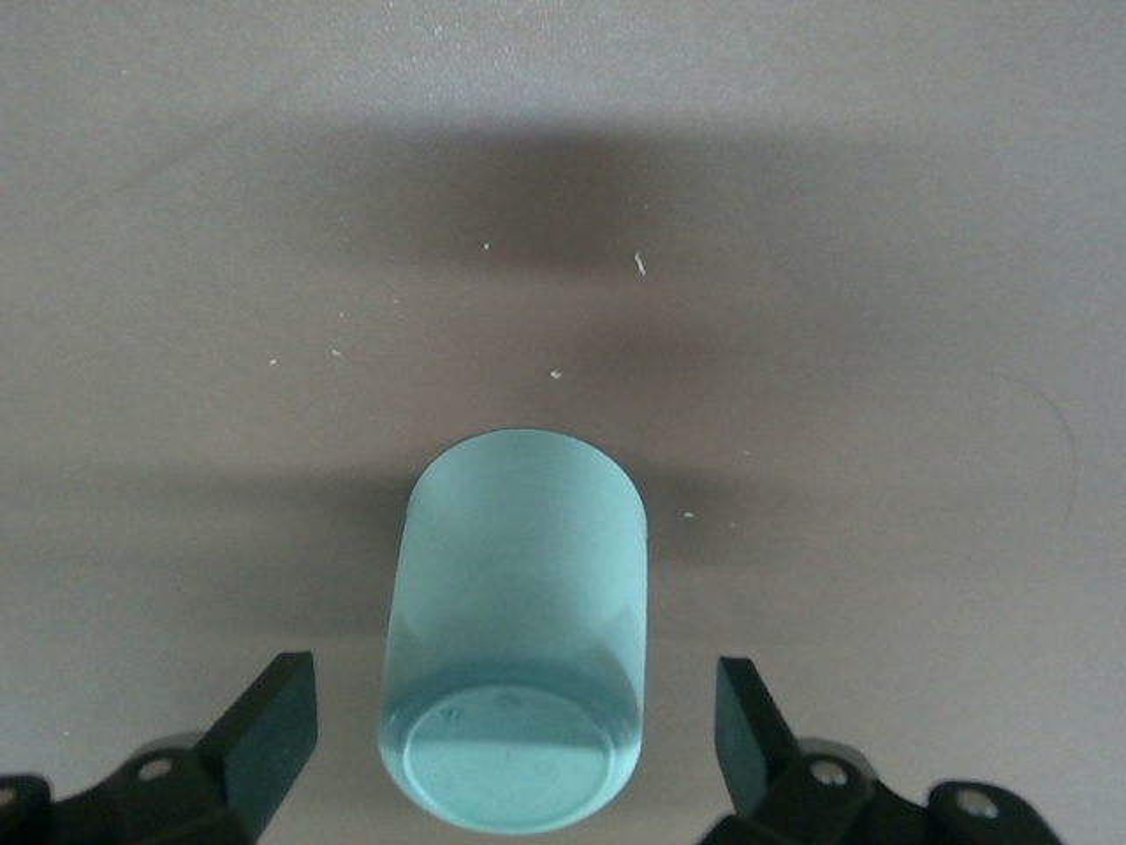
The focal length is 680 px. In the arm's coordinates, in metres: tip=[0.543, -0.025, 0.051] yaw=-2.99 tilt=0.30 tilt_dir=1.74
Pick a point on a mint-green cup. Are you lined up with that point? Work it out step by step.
Mint-green cup: at (514, 643)
Spot straight below the gripper: (522, 673)
Gap right in the image ~ 0.000 m
Gap up in the image ~ 0.028 m
Image right, in the arm's axes = (cos(yaw), sin(yaw)) = (cos(-2.99), sin(-2.99)) = (-0.989, -0.151)
Image up, in the arm's axes = (-sin(yaw), cos(yaw)) = (0.151, -0.989)
Move = gap right * image right + gap up * image up = 0.000 * (-0.989, -0.151) + 0.028 * (0.151, -0.989) = (0.004, -0.028) m
New position = tip + move = (0.543, -0.025) + (0.004, -0.028) = (0.547, -0.053) m
Distance to move = sqrt(0.004**2 + (-0.028)**2) = 0.028 m
Lined up (within 0.02 m)? 0.028 >= 0.02, so no
